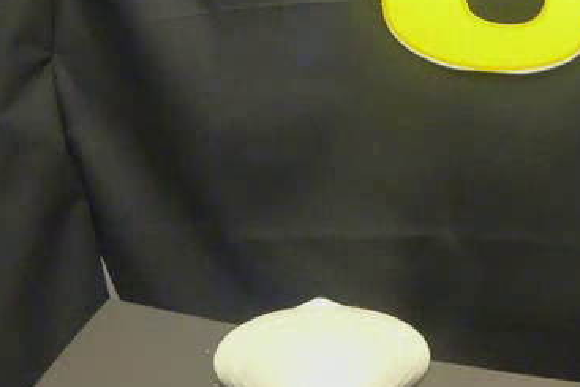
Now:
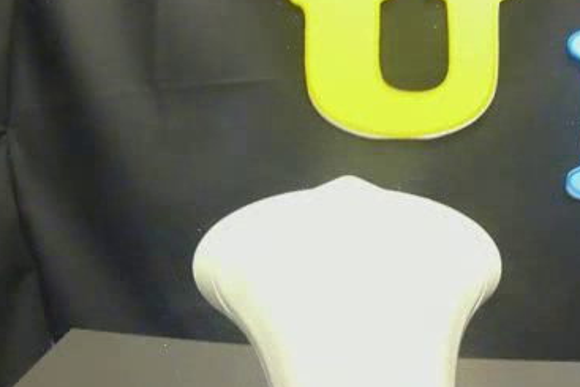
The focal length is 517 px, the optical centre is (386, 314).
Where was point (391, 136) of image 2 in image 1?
[476, 68]
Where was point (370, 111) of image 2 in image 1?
[454, 40]
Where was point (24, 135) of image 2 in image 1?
[70, 63]
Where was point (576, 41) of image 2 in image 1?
out of view
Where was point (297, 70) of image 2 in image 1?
out of view
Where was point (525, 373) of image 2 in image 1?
out of view
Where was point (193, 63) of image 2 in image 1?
out of view
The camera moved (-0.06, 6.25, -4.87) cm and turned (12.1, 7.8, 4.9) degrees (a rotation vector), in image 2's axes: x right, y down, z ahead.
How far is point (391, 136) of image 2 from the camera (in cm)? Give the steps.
In image 1: (476, 68)
Lens distortion: too large to triangulate
Estimated depth: about 71.0 cm
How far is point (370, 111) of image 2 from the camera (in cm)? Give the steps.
In image 1: (454, 40)
Lens distortion: too large to triangulate
Estimated depth: about 69.2 cm
